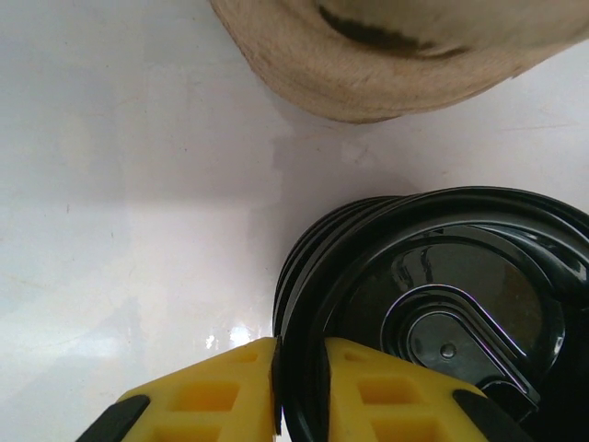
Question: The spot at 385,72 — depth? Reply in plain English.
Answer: From the viewpoint of this photo, the spot at 385,72 is 62mm away.

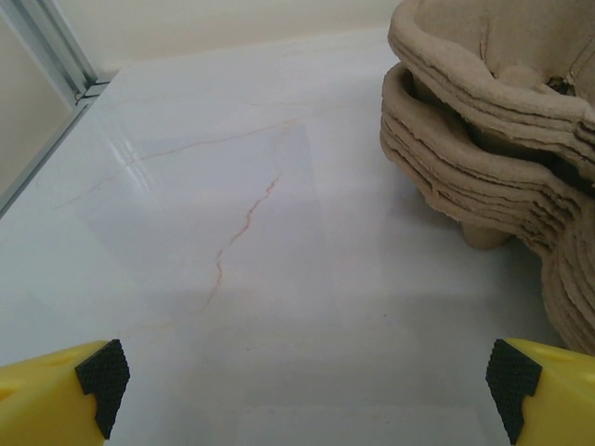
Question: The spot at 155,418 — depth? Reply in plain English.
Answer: From the viewpoint of this photo, the spot at 155,418 is 155mm away.

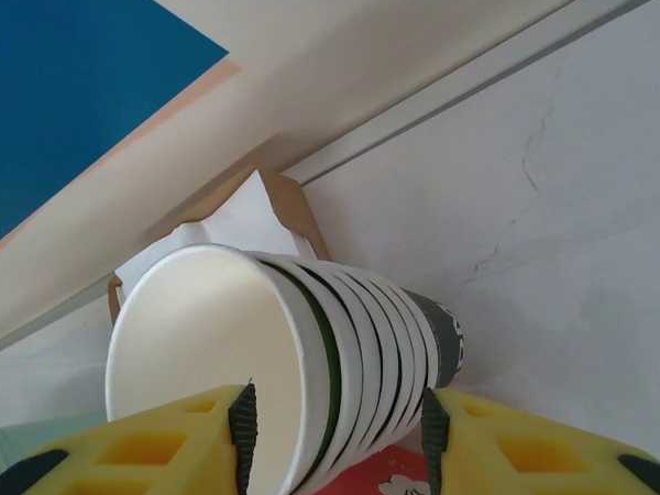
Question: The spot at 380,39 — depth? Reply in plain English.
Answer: From the viewpoint of this photo, the spot at 380,39 is 285mm away.

